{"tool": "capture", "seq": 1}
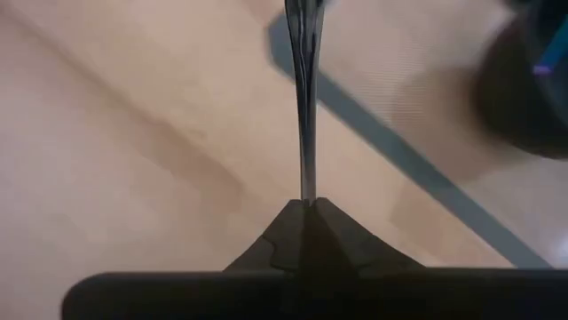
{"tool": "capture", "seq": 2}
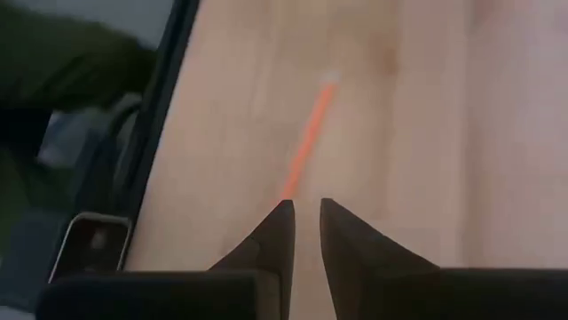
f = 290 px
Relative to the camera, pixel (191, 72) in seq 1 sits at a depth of 20.0 cm.
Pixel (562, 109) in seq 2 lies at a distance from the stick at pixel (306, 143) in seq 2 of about 16.7 cm.
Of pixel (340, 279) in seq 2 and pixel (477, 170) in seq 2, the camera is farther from pixel (477, 170) in seq 2.
